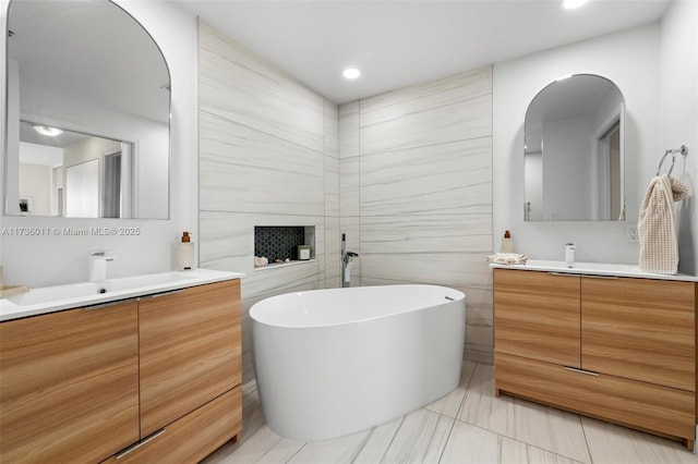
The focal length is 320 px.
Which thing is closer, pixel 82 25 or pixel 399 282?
pixel 82 25

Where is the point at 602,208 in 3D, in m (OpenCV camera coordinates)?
(1.71, -0.16, 2.13)

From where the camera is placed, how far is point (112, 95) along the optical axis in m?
1.57

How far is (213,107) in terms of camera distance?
6.68 ft

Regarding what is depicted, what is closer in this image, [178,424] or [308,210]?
[178,424]

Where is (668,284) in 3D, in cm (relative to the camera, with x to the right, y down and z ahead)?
(161, 27, 159)

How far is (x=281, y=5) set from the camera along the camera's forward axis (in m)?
1.85

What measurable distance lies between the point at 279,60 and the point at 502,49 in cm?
166

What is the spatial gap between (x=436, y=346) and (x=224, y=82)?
2235mm

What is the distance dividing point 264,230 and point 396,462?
1856 millimetres

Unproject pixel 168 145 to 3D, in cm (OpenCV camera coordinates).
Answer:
(-101, -48, 176)

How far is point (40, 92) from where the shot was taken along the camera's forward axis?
133cm

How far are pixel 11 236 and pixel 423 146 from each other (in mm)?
2647

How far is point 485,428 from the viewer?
1752 millimetres

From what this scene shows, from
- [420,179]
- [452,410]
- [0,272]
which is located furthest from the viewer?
[420,179]

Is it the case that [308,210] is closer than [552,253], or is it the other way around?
[552,253]

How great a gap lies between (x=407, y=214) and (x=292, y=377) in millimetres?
1762

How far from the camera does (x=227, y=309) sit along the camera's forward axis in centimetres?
154

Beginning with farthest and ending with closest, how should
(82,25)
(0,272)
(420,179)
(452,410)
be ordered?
1. (420,179)
2. (452,410)
3. (82,25)
4. (0,272)

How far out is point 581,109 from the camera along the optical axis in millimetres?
2203

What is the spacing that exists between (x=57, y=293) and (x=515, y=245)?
2.74m

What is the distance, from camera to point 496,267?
2041mm

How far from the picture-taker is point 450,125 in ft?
8.79
